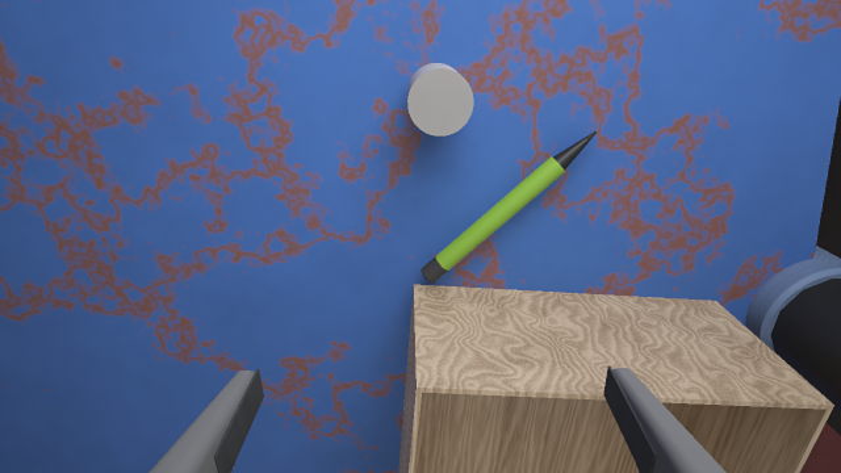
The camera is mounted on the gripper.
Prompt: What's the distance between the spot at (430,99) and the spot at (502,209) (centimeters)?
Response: 9.5

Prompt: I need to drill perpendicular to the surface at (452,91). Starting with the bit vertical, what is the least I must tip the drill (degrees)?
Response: 0

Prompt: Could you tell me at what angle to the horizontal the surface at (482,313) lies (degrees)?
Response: 90

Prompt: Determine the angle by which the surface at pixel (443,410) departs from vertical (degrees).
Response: 90

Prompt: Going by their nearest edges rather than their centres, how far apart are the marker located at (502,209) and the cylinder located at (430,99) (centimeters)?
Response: 6.2

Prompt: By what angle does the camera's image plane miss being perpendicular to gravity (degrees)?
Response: 23

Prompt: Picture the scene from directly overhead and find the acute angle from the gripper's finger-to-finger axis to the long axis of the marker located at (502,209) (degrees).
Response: 42

